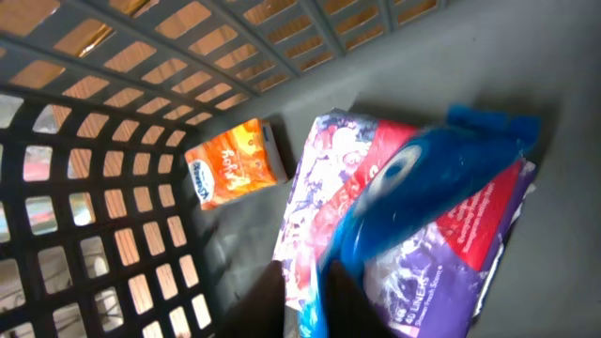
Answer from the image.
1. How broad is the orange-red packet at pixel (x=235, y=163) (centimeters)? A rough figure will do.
5
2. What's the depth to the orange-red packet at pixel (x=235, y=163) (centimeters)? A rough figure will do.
23
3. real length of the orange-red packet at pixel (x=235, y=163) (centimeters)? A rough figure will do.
7
